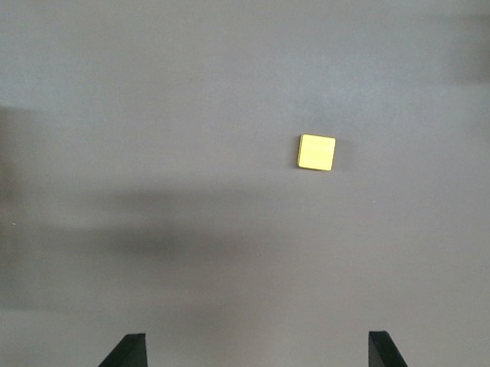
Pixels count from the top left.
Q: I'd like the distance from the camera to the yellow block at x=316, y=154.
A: 0.574 metres
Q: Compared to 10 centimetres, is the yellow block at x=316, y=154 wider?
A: nope
